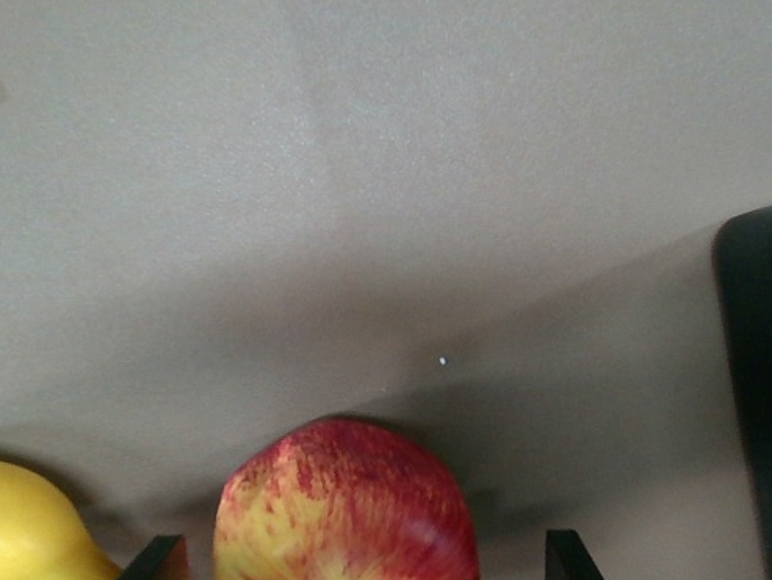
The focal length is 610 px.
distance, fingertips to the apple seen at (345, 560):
34 millimetres
